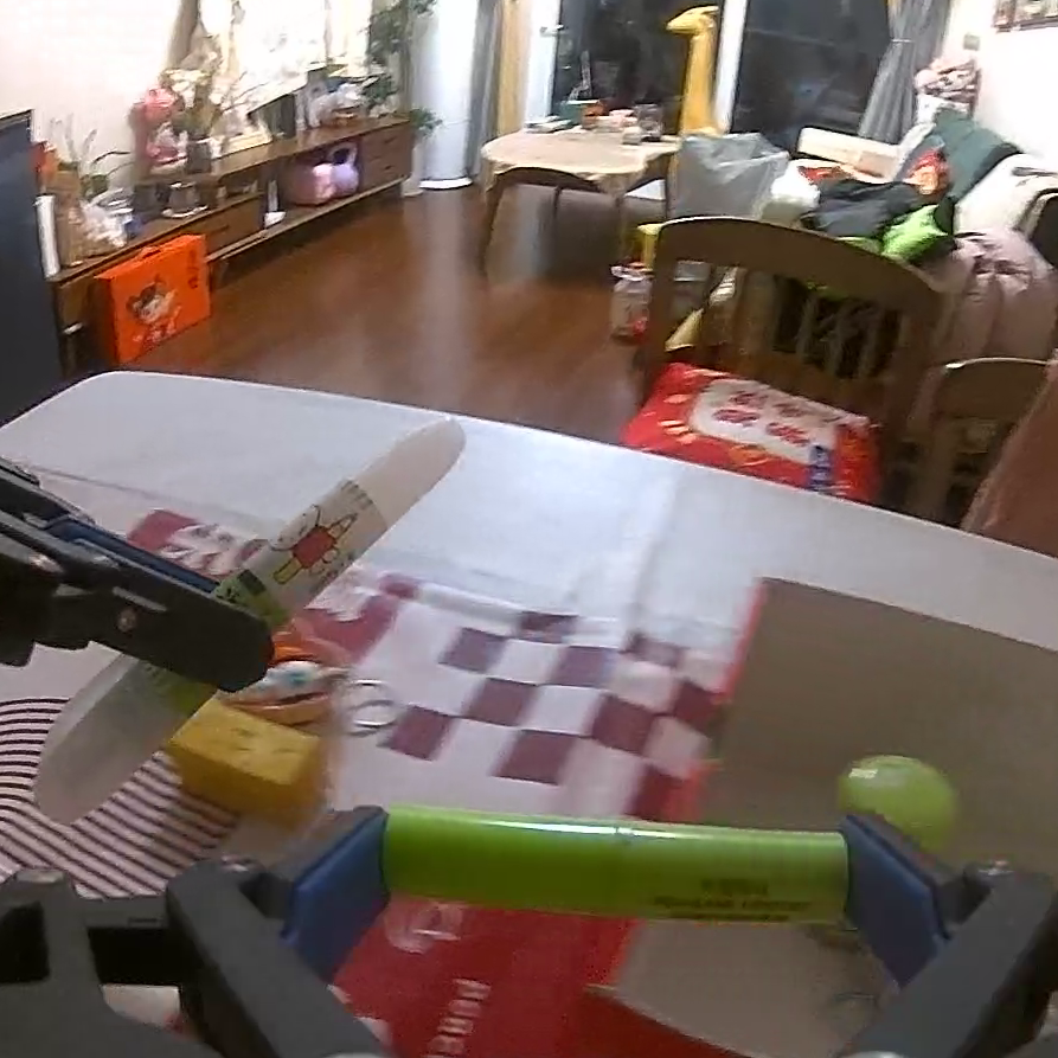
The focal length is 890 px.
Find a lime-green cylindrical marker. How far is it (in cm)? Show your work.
Location: (443, 854)
Edge pixels: (612, 915), (618, 821)
Size in the image = sqrt((618 - 612)**2 + (915 - 821)**2) = 94 px
Physical size ~ 1.5 cm
Distance from the camera = focal length * physical size / size in the image = 890 * 1.5 / 94 = 14.2 cm
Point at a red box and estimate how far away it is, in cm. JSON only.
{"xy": [147, 299], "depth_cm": 233.4}
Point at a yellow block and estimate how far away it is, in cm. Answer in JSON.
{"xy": [245, 763], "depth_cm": 35.2}
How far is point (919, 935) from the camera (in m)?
0.102
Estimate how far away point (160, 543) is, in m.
0.517
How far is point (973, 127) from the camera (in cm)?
284.6
